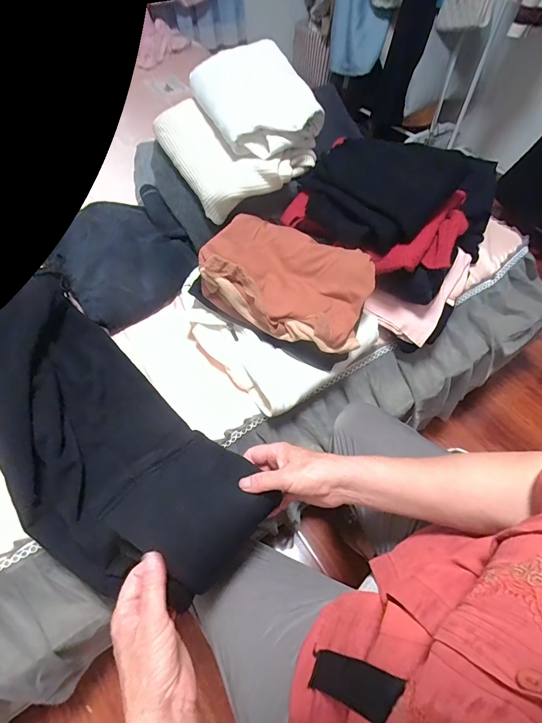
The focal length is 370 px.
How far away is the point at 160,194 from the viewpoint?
31.56 inches

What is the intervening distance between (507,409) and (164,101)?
1588 mm

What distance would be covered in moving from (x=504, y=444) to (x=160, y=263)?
3.445 ft

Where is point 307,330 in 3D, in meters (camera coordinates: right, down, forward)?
(0.058, -0.050, 0.596)

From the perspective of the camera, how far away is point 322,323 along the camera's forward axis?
592mm

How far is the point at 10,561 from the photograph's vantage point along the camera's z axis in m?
0.51

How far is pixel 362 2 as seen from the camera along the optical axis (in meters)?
1.66

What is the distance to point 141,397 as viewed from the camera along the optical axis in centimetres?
61.9

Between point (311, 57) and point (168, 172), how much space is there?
6.147 feet

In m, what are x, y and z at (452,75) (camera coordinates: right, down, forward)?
(0.823, -1.293, 1.684)

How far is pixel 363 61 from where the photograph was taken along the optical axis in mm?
1646

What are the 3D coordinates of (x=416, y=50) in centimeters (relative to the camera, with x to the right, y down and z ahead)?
(65.3, -139.2, 166.6)

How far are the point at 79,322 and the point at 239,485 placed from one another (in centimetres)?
44.4

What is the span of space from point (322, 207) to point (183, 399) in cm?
44.0

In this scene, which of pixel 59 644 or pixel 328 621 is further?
pixel 59 644

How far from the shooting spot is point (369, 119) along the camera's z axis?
6.442 ft

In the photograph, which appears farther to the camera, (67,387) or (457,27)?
(457,27)

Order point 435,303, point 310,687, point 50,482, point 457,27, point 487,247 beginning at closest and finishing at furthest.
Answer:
1. point 310,687
2. point 50,482
3. point 435,303
4. point 487,247
5. point 457,27

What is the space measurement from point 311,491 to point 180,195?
66.1 centimetres

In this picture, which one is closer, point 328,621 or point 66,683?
point 328,621

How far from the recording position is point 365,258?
2.021 feet

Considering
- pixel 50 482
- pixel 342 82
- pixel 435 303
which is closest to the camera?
pixel 50 482

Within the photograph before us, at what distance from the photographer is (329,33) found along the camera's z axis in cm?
190.3
